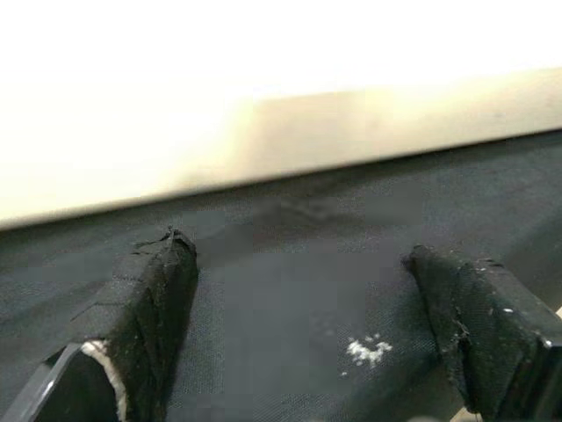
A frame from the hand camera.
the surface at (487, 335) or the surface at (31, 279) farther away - the surface at (31, 279)
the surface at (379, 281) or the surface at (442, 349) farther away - the surface at (379, 281)
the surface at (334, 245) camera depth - 11.5 cm
